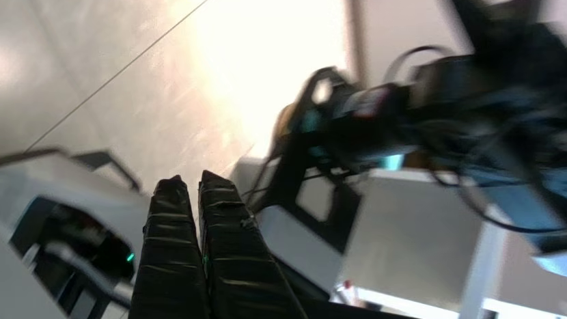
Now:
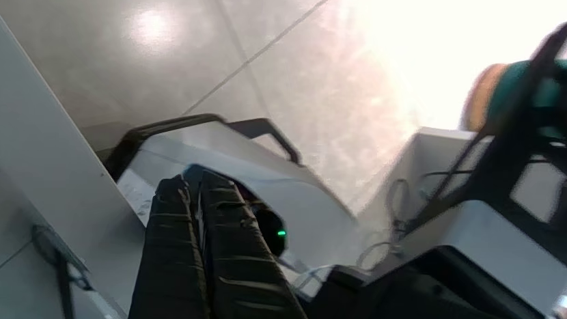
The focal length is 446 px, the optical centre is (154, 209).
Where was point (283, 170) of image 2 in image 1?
[126, 199]
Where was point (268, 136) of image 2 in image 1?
[109, 167]
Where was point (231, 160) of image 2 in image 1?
[76, 190]
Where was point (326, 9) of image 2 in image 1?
[153, 54]
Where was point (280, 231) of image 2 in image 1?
[128, 257]
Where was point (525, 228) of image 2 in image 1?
[311, 226]
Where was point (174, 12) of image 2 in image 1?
[10, 50]
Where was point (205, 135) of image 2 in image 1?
[48, 168]
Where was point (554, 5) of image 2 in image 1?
[322, 61]
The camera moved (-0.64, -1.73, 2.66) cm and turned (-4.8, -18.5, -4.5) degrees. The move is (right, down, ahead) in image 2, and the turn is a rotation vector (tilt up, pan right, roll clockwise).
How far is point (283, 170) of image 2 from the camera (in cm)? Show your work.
In image 1: (126, 199)
Lens distortion: small
With the camera's turn undone = (126, 199) rotated by (4.8, 18.5, 4.5) degrees = (275, 164)
Parallax in x = 275 - 283 = -8 px, too small to triangulate
Estimated depth: about 84.1 cm
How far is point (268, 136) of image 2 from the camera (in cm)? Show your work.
In image 1: (109, 167)
Lens distortion: small
With the camera's turn undone = (109, 167) rotated by (4.8, 18.5, 4.5) degrees = (260, 130)
Parallax in x = 260 - 268 = -8 px, too small to triangulate
Estimated depth: about 85.4 cm
